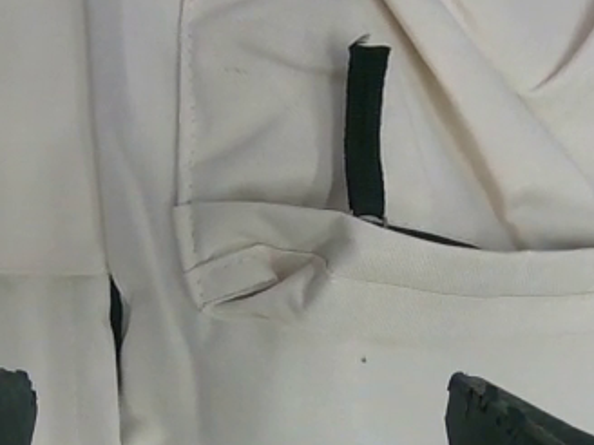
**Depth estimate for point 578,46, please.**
0.26 metres

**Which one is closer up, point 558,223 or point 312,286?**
Point 312,286

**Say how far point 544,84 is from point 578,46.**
0.02 metres

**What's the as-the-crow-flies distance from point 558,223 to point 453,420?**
0.14 metres

